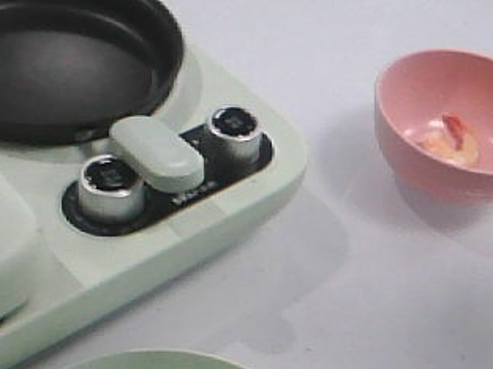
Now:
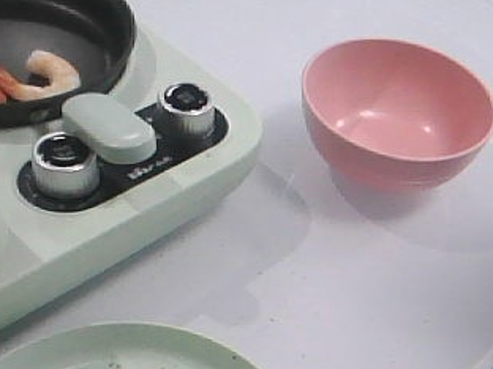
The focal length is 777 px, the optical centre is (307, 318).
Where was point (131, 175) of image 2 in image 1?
[176, 200]
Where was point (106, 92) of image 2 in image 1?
[152, 113]
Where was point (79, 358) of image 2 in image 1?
out of view
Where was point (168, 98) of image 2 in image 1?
[216, 122]
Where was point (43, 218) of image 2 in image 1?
[86, 242]
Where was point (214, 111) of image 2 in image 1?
[261, 136]
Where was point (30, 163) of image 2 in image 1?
[76, 184]
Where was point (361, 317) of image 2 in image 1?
[397, 351]
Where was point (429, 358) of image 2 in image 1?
out of view
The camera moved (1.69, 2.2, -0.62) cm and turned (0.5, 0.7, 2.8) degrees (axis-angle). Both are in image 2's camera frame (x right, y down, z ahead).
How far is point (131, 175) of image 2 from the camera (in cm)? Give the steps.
In image 1: (176, 200)
Lens distortion: small
Without the rotation = (176, 200) rotated by (-0.5, -0.7, -2.8) degrees = (161, 213)
Parallax in y = 213 - 175 = 38 px
Pixels from centre = 213 - 318 = -105 px
Depth = (focal length * move down - pixels from centre * move ahead) / parallax = (777 * 2.2 - (-105) * (-0.62)) / 38 = (1709.4 - 65.1) / 38 = 1644.3 / 38 = 43.3 cm
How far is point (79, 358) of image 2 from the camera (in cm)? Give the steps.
In image 1: out of view, so can't triangulate
Estimated depth ~ 42.1 cm
